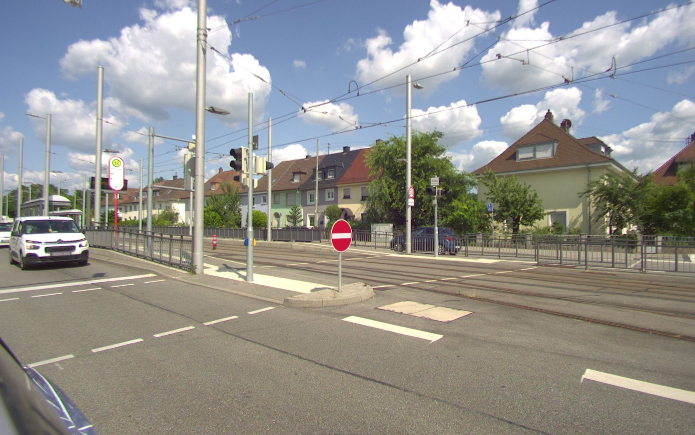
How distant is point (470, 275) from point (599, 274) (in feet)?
13.5

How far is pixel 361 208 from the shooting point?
4028 cm

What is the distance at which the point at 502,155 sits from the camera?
32447mm

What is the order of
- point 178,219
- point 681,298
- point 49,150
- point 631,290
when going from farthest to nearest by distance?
point 178,219, point 49,150, point 631,290, point 681,298

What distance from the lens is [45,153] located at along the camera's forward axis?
25596mm

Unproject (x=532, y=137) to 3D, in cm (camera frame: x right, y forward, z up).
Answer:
(1609, 3058, 645)

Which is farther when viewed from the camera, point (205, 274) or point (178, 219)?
point (178, 219)

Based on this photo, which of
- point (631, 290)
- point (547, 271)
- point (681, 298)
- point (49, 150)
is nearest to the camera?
point (681, 298)

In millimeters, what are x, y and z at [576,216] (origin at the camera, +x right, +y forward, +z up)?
(17774, 27348, -34)

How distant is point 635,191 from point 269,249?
75.9ft

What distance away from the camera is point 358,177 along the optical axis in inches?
1628

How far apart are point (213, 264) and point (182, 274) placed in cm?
199

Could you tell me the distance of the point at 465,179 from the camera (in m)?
29.3

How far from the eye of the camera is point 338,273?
408 inches

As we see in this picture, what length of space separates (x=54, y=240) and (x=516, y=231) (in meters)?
27.0

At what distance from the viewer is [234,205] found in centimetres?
5406

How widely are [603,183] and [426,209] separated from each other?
1195 cm

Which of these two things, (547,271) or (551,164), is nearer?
(547,271)

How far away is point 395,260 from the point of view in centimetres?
1487

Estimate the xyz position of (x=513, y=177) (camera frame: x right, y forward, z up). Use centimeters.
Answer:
(1234, 2608, 271)

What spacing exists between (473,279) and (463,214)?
1894 cm

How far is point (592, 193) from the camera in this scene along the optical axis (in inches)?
1049

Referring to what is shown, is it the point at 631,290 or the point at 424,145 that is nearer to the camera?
the point at 631,290
